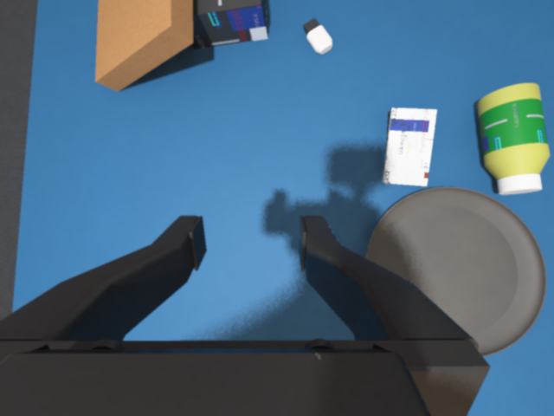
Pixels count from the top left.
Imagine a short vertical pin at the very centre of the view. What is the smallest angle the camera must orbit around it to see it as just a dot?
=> 10 degrees
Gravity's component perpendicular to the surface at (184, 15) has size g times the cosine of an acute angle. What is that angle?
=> 65 degrees
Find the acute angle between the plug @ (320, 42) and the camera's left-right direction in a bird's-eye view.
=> 60 degrees
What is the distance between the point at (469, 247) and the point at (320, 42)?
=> 278 mm
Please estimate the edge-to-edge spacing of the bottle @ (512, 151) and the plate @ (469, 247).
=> 6 mm
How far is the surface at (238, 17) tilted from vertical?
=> 0 degrees
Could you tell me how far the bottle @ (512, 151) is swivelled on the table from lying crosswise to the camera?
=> 89 degrees
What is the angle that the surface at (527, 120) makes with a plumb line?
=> 83 degrees
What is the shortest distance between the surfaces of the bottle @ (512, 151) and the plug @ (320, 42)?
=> 169 mm
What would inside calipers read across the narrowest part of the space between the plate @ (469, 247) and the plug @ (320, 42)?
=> 195 mm
